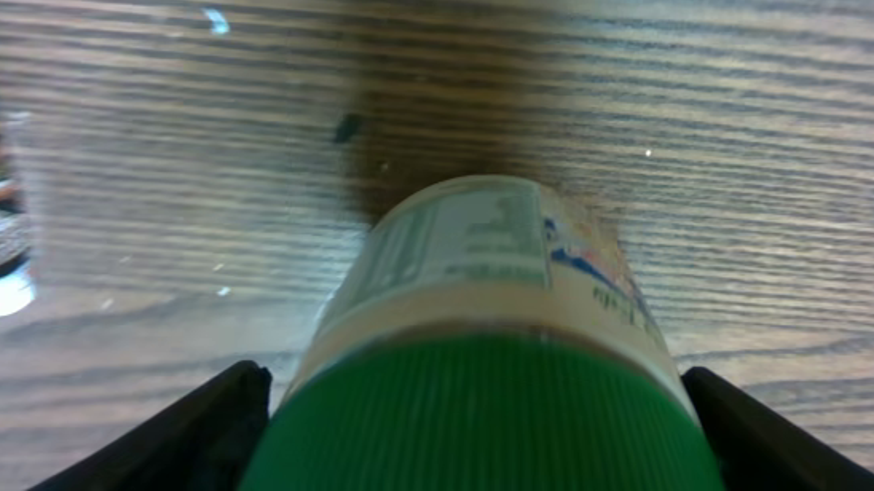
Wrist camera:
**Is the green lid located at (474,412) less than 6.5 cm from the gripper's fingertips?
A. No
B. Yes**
B. Yes

